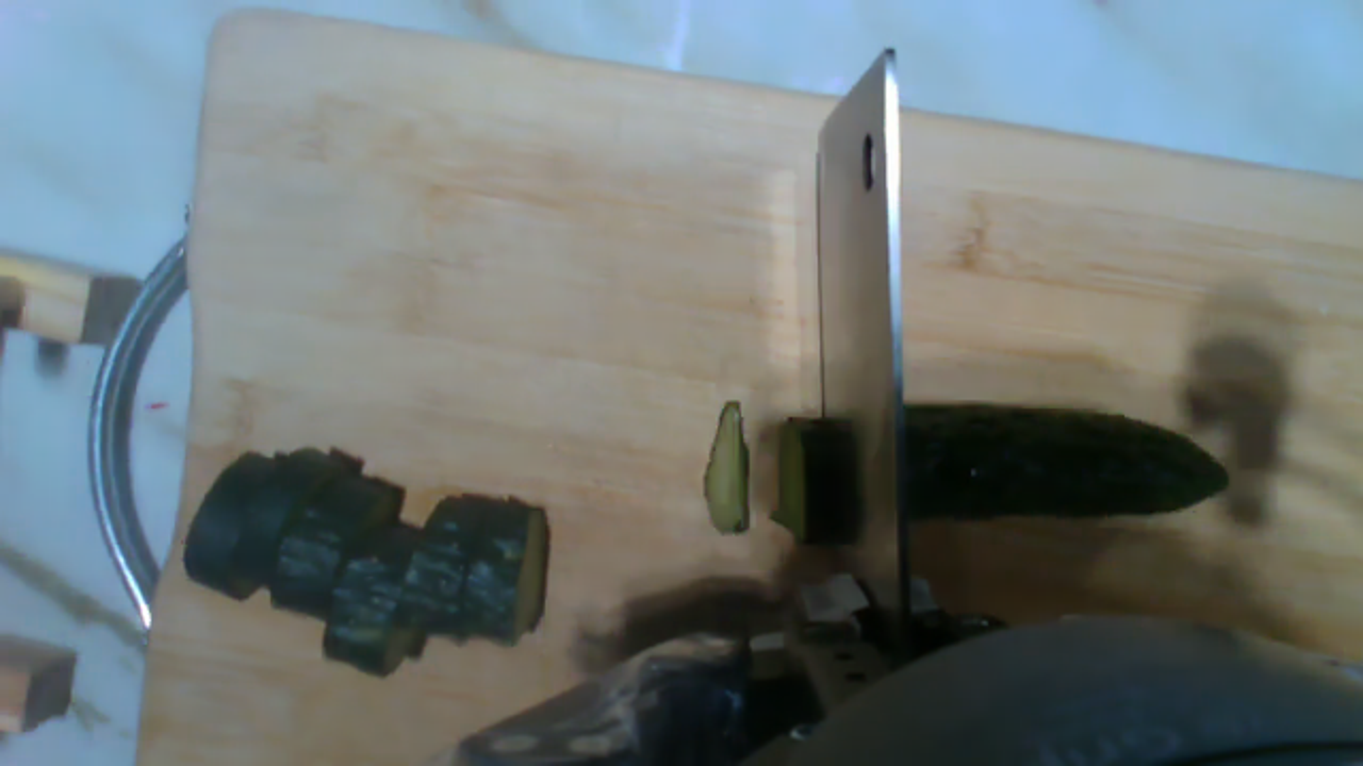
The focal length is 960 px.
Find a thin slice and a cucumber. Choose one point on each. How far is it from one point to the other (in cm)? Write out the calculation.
Thin slice: at (727, 471), depth ≈ 22.8 cm
Cucumber: at (352, 509), depth ≈ 21.1 cm
Offset in the image plane ≈ 8.3 cm
Depth offset = 22.8 − 21.1 = 1.7 cm
Distance = √(offset in the image plane² + depth offset²) = √(8.3² + 1.7²) = 8.5 cm
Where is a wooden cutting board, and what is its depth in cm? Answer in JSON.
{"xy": [503, 232], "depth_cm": 22.6}
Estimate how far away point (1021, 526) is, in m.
0.232
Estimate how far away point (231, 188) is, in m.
0.225
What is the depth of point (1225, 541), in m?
0.238
